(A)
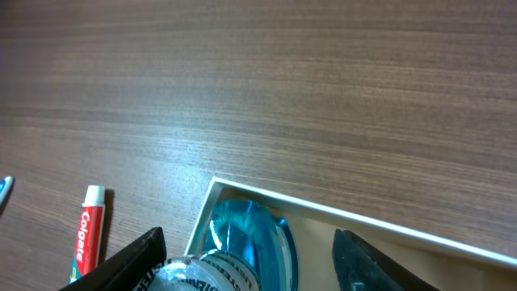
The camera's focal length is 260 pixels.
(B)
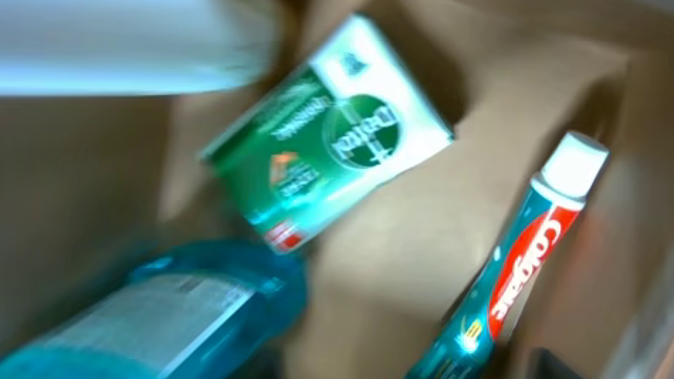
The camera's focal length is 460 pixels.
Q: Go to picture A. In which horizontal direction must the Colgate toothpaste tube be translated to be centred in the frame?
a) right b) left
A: a
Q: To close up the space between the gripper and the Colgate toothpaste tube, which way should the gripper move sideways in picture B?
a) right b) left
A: a
